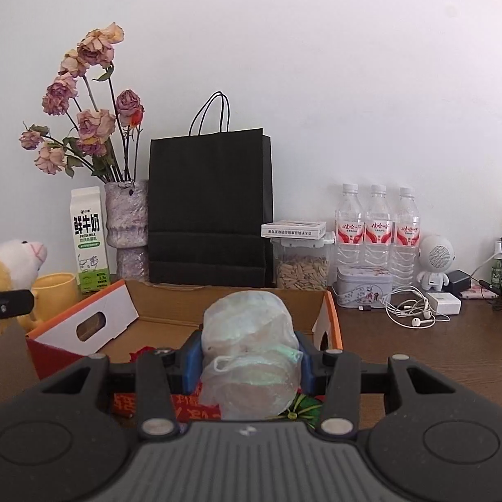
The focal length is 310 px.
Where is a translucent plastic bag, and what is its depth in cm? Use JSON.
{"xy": [251, 373], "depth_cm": 10.3}
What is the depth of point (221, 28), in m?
0.582
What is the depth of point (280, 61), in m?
0.579
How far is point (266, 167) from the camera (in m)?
0.555
